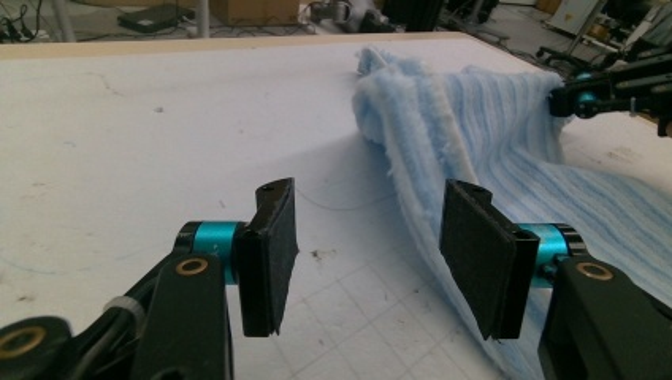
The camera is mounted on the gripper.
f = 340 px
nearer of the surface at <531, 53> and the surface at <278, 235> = surface at <278, 235>
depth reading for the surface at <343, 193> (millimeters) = 207
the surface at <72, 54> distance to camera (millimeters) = 268
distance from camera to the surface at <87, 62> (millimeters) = 262
